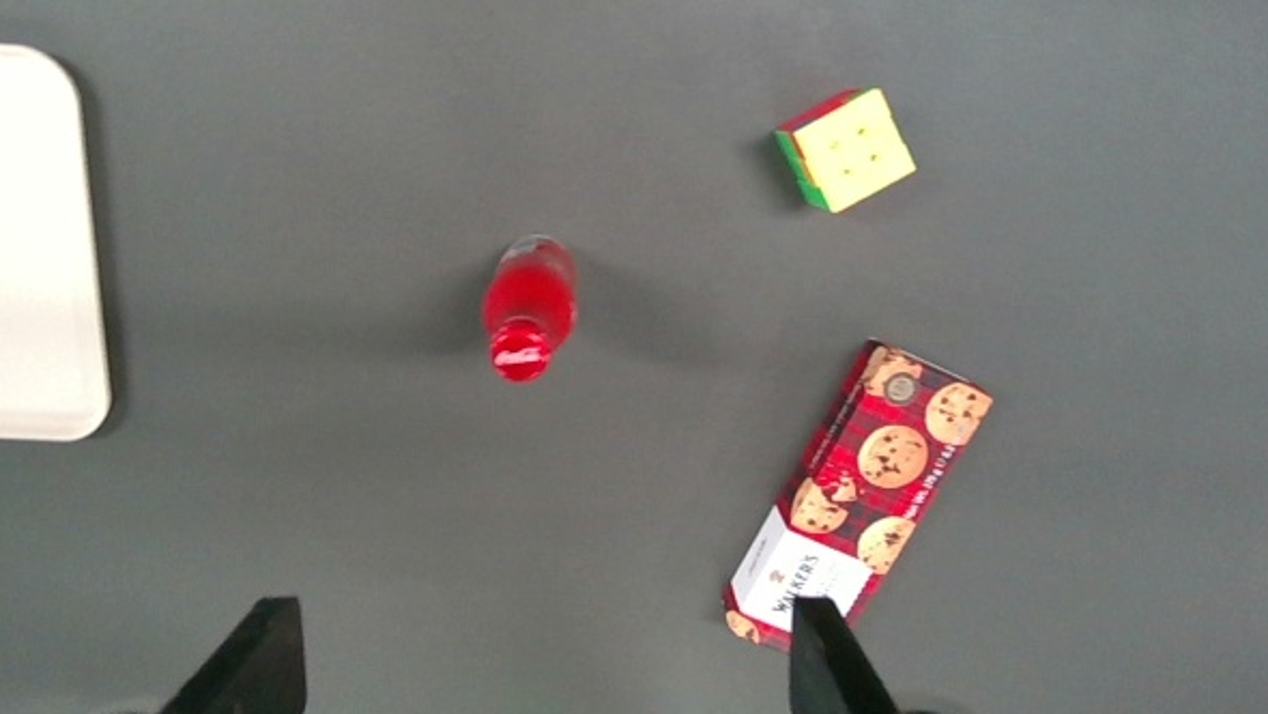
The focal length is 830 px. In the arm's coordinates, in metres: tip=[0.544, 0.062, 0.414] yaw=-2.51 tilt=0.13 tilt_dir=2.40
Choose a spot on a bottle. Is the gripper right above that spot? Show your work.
Bottle: at (529, 300)
Spot straight below the gripper: (560, 260)
Error right in the image ≈ -0.015 m
Error up in the image ≈ -0.007 m
Image right, in the arm's axes = (cos(yaw), sin(yaw)) = (cos(-2.51), sin(-2.51)) = (-0.807, -0.590)
Image up, in the arm's axes = (-sin(yaw), cos(yaw)) = (0.590, -0.807)
Move = error right * image right + error up * image up = -0.015 * (-0.807, -0.590) + (-0.007) * (0.590, -0.807) = (0.008, 0.014) m
Goal = tip + move = (0.544, 0.062) + (0.008, 0.014) = (0.552, 0.076) m
Distance to move = sqrt(0.008^2 + 0.014^2) = 0.016 m
Lined up (within 0.02 m)? 0.016 < 0.02, so yes
